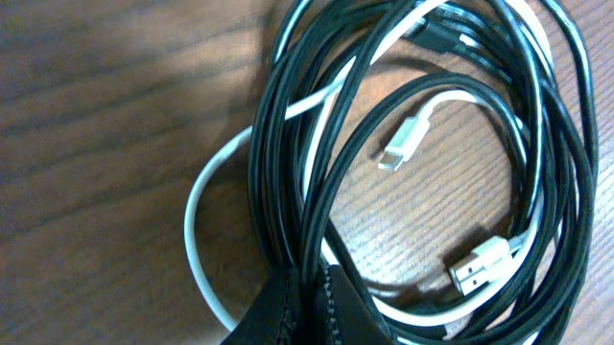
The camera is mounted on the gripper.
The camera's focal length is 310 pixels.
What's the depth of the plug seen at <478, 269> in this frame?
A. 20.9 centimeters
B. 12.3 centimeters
B
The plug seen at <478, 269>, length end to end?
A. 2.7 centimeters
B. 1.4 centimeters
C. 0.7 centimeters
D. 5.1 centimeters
A
